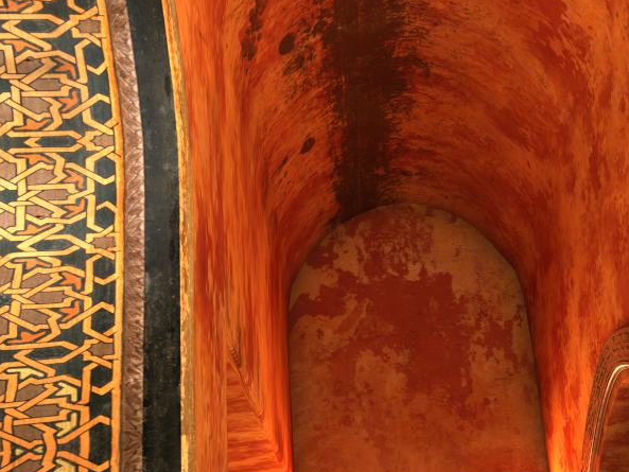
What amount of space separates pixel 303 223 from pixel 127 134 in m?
4.12

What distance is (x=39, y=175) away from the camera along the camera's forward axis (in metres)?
3.61

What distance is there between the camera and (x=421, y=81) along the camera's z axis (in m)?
6.81

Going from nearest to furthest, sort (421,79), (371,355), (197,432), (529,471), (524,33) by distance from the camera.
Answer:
(197,432) < (524,33) < (421,79) < (529,471) < (371,355)

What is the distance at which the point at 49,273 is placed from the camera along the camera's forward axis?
345 cm

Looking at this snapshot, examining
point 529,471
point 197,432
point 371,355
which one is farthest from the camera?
point 371,355

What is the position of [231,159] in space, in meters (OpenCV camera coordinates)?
(-0.39, -0.37, 4.88)

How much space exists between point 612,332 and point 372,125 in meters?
2.80

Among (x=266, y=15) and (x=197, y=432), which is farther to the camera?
(x=266, y=15)

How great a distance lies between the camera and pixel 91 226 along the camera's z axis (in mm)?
3522

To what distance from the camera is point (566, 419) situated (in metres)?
6.51

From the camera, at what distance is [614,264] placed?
5.11 m

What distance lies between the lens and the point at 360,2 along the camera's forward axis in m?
5.97

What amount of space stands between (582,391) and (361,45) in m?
2.78

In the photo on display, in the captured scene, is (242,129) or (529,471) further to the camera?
(529,471)

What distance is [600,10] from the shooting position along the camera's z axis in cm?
499

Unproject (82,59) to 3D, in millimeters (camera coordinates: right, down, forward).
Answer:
(-771, -593, 3620)

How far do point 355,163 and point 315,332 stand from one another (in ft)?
4.80

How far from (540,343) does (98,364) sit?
4819 millimetres

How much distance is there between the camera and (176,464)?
3125mm

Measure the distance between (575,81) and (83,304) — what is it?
342cm

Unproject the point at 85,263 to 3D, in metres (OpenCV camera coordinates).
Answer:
(-0.75, 0.11, 3.46)

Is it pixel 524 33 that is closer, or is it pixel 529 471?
pixel 524 33
